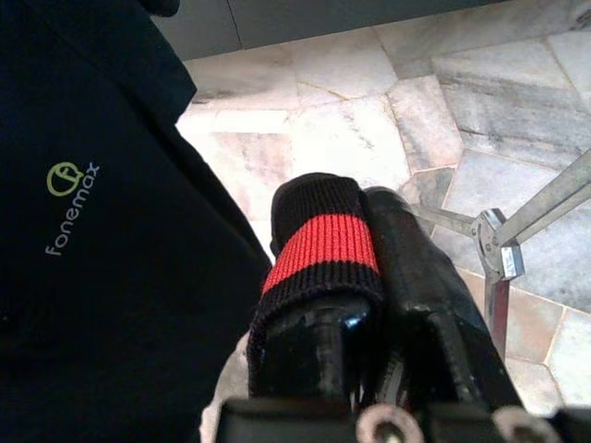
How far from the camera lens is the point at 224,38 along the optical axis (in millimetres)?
752

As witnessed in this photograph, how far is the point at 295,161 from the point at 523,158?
500 millimetres

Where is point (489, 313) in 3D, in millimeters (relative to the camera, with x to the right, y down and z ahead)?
(221, 109, 421)

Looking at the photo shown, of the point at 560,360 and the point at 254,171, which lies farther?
the point at 254,171

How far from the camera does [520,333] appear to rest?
653 millimetres

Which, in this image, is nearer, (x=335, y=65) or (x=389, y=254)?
(x=389, y=254)

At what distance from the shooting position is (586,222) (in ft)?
2.36

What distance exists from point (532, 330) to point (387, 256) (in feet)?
2.42

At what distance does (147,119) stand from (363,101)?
29.51 inches

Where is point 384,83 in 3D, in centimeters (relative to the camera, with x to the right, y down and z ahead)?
(22.8, -34.3, 95.1)

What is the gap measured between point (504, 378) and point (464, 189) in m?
0.79

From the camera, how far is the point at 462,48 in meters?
0.96

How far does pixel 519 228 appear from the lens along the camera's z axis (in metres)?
0.35

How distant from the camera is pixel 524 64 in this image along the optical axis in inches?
35.57

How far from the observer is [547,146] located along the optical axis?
31.62 inches

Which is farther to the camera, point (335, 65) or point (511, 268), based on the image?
point (335, 65)

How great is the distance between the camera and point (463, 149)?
2.735 ft
